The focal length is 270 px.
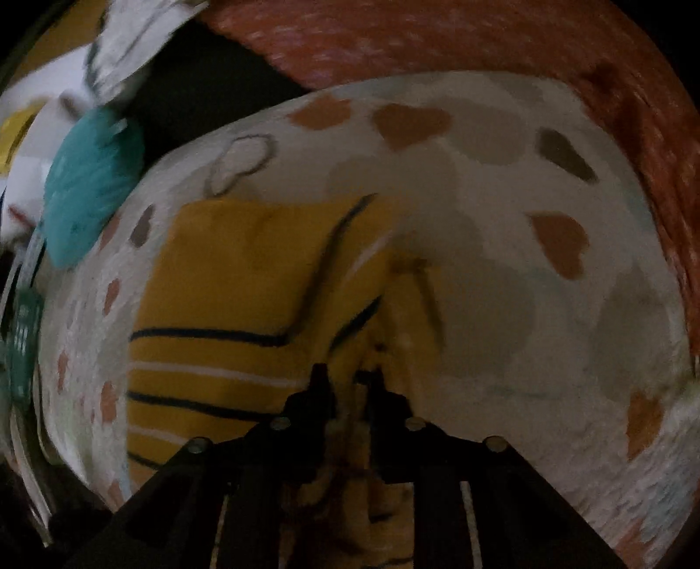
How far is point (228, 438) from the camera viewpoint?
11.7 centimetres

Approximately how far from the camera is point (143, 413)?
5.05 inches

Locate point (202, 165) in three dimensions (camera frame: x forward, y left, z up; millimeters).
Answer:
(321, 214, 202)

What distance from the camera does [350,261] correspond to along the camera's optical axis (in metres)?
0.143

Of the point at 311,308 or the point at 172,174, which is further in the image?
the point at 172,174

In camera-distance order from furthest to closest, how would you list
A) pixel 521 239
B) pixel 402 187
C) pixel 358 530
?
1. pixel 402 187
2. pixel 521 239
3. pixel 358 530

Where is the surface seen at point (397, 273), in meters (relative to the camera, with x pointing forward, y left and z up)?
(0.160, -0.031, 0.016)

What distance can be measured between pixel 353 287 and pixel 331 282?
0.012 m

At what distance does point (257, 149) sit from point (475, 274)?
28.6 centimetres

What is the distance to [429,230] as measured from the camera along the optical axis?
190mm

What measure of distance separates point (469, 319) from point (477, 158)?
0.491 ft

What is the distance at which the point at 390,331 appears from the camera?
5.79 inches

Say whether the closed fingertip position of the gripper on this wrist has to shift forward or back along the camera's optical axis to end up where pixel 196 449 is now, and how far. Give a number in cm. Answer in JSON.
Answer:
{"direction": "back", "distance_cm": 6.8}

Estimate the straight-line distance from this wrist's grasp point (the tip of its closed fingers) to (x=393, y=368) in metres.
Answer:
0.028

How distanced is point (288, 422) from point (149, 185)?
20.21 inches

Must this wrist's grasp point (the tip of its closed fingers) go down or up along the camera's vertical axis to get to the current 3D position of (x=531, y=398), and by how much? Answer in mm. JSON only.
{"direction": "down", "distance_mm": 27}

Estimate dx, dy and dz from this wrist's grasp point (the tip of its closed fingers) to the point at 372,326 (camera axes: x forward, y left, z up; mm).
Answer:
(13, -13, 23)

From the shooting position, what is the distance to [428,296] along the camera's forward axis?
0.171 metres

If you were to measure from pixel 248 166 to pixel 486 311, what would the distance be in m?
0.290

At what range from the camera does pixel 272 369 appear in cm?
12.8

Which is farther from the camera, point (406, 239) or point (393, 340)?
point (406, 239)

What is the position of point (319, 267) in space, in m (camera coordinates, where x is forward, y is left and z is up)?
(0.143, 0.014, 0.018)

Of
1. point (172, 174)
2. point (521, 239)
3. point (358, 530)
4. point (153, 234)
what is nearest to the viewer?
point (358, 530)

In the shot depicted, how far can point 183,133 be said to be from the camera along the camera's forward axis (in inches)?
14.75

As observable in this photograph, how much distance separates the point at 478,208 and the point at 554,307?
0.314ft

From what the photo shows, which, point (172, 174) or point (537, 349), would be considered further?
point (172, 174)

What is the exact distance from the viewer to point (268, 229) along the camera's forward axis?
160mm
